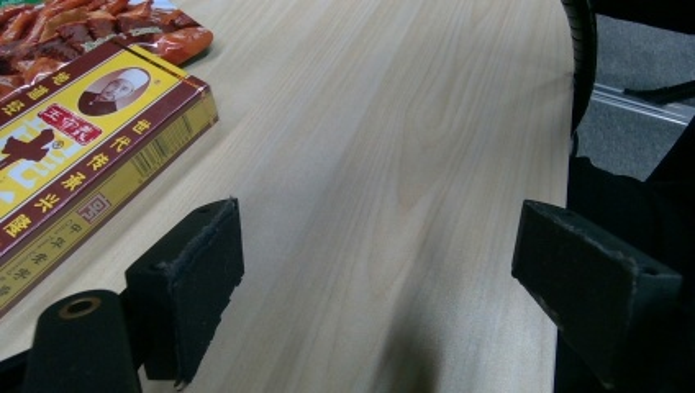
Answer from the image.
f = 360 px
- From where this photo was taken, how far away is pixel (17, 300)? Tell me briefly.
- 13 centimeters or so.
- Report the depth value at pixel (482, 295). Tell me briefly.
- Estimated at 14 centimeters.
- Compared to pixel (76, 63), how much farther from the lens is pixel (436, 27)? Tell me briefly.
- Just about 7 centimeters.
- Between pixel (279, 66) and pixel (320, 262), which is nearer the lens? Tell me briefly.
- Pixel (320, 262), I think.
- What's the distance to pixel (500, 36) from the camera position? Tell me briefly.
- About 23 centimeters from the camera.
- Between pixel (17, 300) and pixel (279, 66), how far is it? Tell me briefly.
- Looks like 16 centimeters.
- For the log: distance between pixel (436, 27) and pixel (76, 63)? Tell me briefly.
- Best guess: 20 centimeters.
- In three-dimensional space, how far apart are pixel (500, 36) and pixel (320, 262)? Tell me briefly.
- Looks like 19 centimeters.
